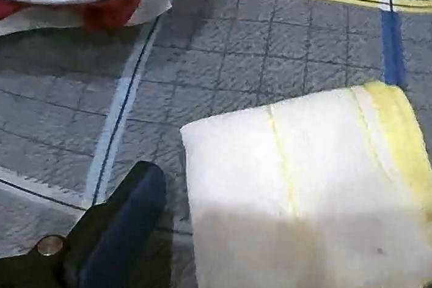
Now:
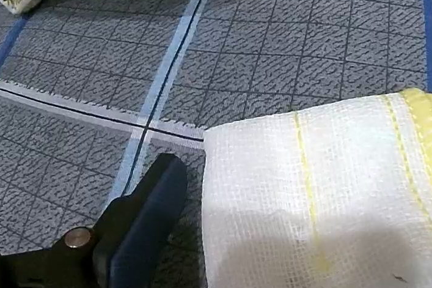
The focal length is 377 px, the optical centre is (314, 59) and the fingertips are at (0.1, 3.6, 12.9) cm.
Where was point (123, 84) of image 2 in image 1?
[63, 158]
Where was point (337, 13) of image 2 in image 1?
[290, 80]
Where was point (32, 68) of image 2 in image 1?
out of view
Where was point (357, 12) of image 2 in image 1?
[312, 78]
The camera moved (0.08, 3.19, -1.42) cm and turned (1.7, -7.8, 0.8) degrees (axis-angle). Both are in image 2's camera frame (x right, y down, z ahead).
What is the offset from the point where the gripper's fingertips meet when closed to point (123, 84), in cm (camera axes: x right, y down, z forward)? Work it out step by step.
Match in image 1: (63, 158)
Lens distortion: too large to triangulate
Depth ~ 13.9 cm
Right of the camera ~ -7.8 cm
Down from the camera ~ 1.0 cm
From the fingertips = (right, down, depth) - fingertips = (-7.8, 1.0, 13.9) - (0.1, 3.6, 12.9) = (-7.9, -2.6, 1.0) cm
Between the fingers? no
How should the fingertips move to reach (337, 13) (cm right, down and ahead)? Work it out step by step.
Match in image 1: (290, 80)
Lens distortion: small
Corrected for the turn = (290, 80) rotated by (-1.7, 7.8, -0.8) degrees = (342, 91)
Parallax in y = 91 - 13 = 78 px
Pixels from centre = 91 - 59 = 32 px
Depth = (focal length * move down - pixels from centre * move ahead) / parallax = (377 * 3.19 - 32 * (-1.42)) / 78 = (1202.63 - (-45.44)) / 78 = 1248.07 / 78 = 16.0 cm
Right of the camera = (x - centre x) * depth / focal length = (337 - 314) * 16.0 / 377 = 1.0 cm
Down from the camera = (y - centre y) * depth / focal length = (13 - 59) * 16.0 / 377 = -2.0 cm
From the fingertips = (right, down, depth) - fingertips = (1.0, -2.0, 16.0) - (0.1, 3.6, 12.9) = (0.9, -5.6, 3.1) cm
Between the fingers? no
